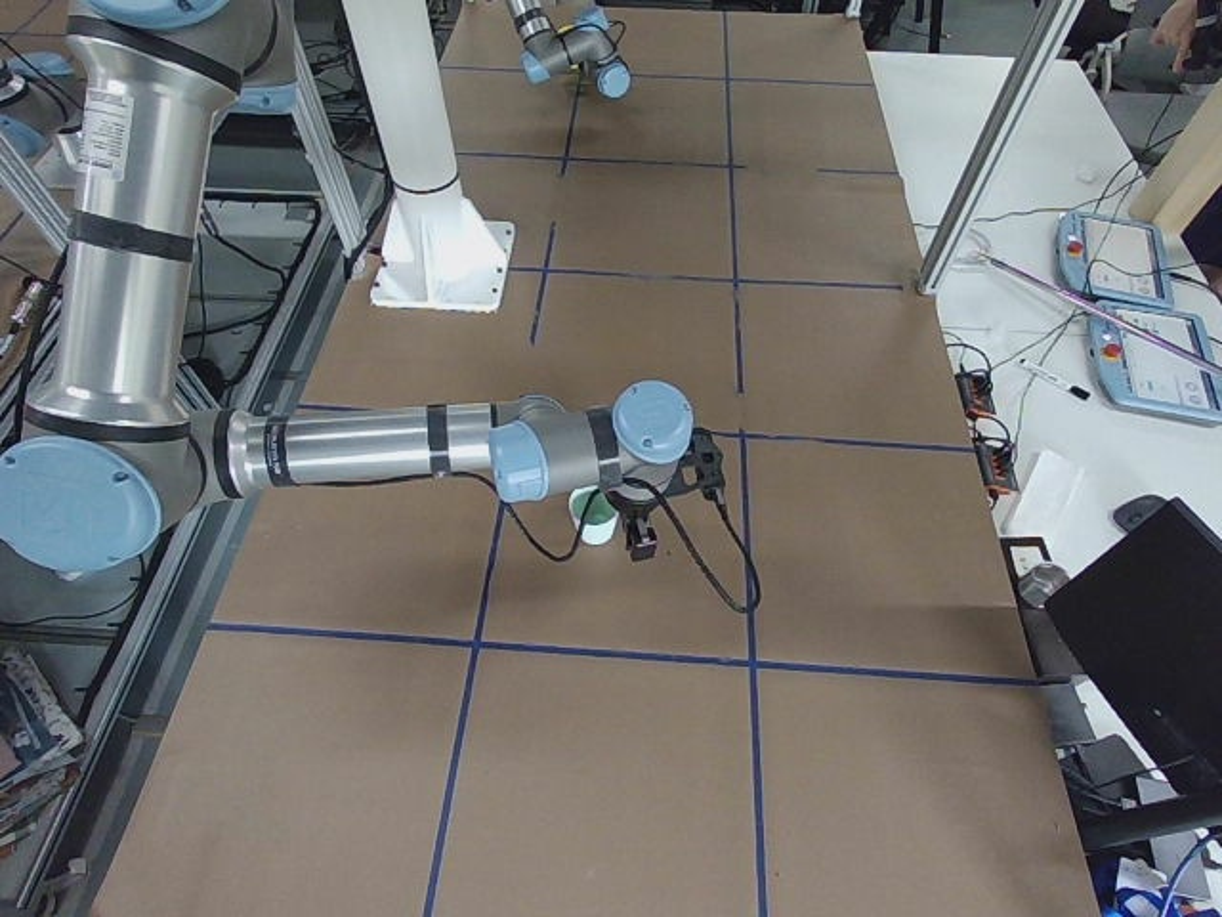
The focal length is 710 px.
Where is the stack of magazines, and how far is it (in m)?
(41, 744), 1.519 m
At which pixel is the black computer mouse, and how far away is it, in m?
(1127, 516), 1.228 m
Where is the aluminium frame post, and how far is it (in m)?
(991, 163), 1.185 m
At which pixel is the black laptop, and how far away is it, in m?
(1140, 629), 0.841 m
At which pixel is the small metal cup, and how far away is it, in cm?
(1039, 583), 108.8 cm
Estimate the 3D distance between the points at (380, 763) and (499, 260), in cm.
96.8
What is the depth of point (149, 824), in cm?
89.2
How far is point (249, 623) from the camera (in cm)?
104.0
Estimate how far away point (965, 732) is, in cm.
95.4
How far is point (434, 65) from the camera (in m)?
1.127
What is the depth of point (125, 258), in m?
0.548
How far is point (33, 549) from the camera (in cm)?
55.6
